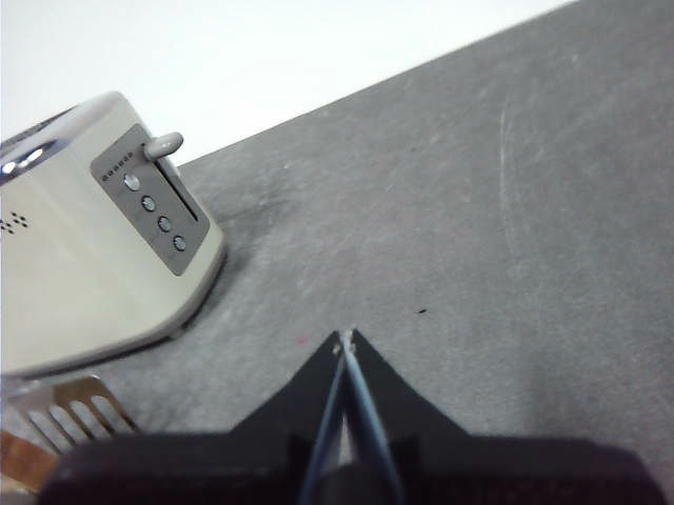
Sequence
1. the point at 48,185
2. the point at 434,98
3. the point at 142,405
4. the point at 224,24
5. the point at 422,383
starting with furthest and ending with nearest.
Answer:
the point at 224,24
the point at 434,98
the point at 142,405
the point at 48,185
the point at 422,383

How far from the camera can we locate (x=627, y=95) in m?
0.41

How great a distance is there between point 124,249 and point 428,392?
0.803ft

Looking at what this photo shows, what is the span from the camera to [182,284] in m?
0.40

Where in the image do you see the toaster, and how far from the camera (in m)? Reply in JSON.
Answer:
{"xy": [84, 253], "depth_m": 0.344}

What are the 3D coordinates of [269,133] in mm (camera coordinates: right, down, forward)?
(-126, -196, 787)

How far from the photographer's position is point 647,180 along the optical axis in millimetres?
317

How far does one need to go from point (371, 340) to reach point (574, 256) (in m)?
0.14

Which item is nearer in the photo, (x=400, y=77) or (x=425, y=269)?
(x=425, y=269)

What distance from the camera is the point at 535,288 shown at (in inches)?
11.19

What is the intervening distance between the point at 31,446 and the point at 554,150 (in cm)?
41.6

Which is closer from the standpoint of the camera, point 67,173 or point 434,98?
point 67,173

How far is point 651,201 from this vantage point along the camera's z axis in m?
0.30

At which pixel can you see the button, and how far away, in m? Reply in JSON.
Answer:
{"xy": [132, 182], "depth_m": 0.370}

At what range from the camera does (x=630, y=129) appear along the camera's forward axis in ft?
1.21

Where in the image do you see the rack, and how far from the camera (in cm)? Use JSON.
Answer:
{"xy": [79, 416], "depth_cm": 34.3}

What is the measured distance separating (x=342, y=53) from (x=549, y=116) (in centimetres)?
38.4

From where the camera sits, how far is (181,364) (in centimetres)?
37.4

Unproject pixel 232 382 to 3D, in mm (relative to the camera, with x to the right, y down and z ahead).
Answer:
(-79, 92, 332)

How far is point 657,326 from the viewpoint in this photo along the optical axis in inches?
9.18
